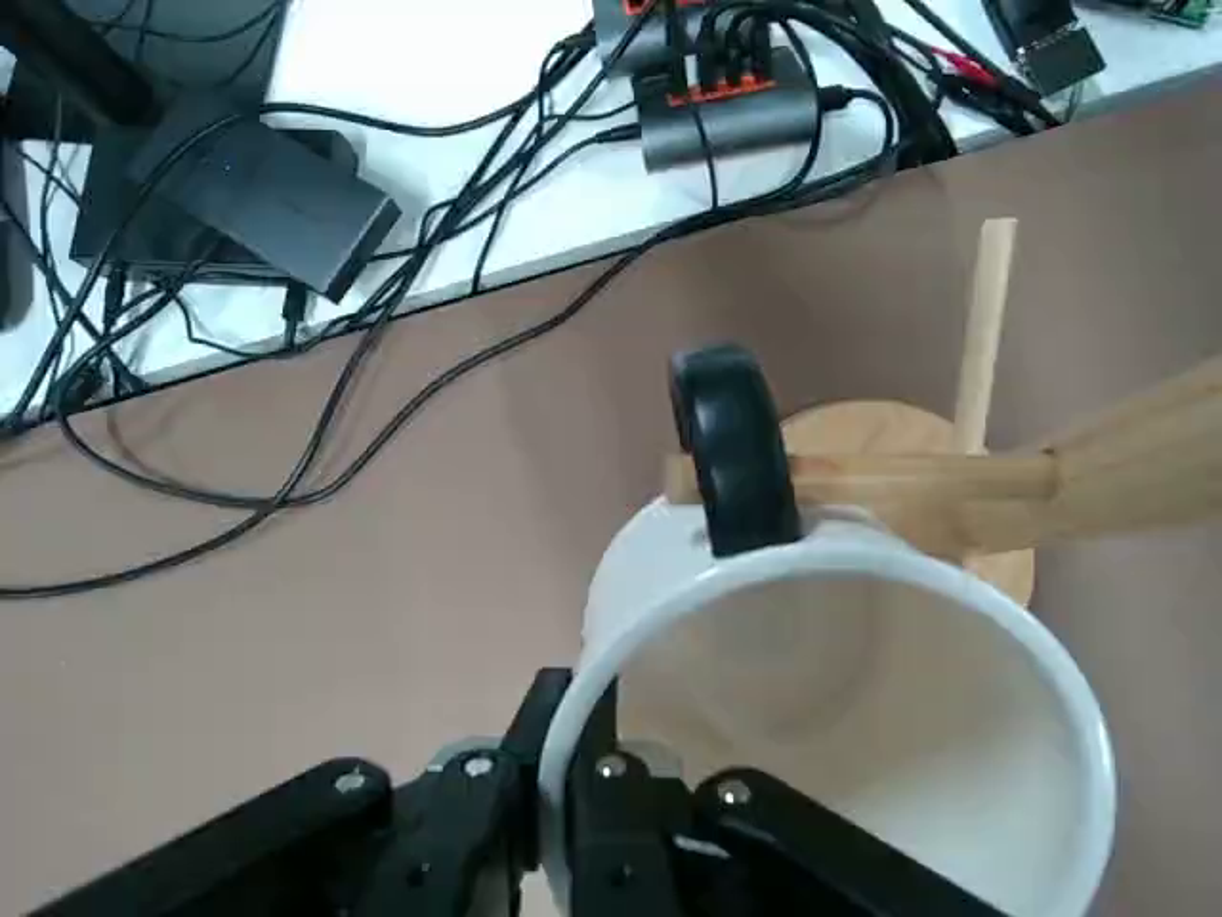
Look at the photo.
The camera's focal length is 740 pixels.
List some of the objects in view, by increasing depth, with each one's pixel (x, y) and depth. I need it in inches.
- wooden mug holder: [1154, 459]; 5.4 in
- black power adapter: [317, 224]; 14.8 in

